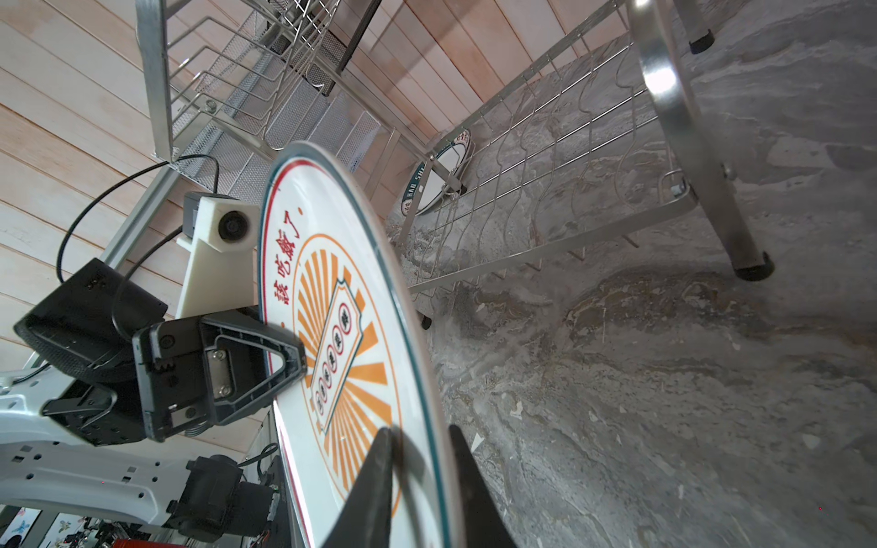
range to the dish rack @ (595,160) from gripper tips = 33.8 centimeters
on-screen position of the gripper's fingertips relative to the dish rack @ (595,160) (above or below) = below
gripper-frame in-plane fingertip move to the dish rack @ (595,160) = 18.4 centimeters to the right / 4.0 centimeters up
